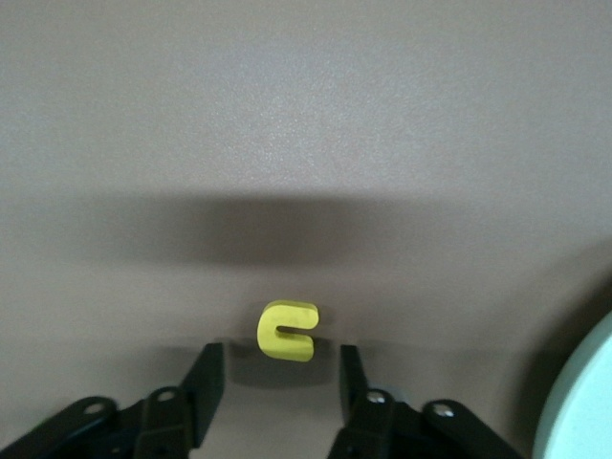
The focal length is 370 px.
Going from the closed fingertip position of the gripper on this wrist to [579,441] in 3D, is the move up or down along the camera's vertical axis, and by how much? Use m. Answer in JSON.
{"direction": "down", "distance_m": 0.031}

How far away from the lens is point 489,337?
0.526 feet

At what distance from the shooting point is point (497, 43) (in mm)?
145

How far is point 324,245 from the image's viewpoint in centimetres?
15.5

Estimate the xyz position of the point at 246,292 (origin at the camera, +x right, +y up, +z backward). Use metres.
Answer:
(-0.026, -0.026, -0.158)

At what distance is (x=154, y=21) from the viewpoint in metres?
0.143

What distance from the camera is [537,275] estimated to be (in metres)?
0.157

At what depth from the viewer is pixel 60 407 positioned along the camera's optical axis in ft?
0.538

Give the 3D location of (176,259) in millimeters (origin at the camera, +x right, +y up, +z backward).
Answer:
(-56, -12, -156)

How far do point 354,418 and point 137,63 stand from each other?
0.149m

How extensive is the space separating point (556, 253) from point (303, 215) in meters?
0.108

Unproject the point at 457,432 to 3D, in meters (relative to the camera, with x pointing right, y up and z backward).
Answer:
(0.039, -0.053, -0.097)

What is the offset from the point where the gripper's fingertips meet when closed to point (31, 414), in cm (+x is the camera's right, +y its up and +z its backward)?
(-11.3, -2.2, -0.1)

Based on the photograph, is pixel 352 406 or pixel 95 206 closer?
pixel 352 406

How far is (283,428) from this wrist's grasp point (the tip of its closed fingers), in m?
0.030

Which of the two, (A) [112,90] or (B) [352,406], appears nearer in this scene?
(B) [352,406]

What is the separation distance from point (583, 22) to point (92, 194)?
0.208m

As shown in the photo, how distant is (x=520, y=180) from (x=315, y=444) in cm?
14.6

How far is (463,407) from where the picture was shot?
0.107 m

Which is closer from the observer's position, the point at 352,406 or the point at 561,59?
the point at 352,406

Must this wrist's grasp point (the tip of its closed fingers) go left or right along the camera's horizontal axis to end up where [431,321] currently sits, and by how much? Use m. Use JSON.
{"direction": "right", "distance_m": 0.064}

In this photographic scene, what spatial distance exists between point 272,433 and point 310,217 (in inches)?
3.92

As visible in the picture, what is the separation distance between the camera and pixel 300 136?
0.489 ft

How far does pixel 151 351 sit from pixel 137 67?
118 mm

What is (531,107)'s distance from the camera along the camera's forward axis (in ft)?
0.485
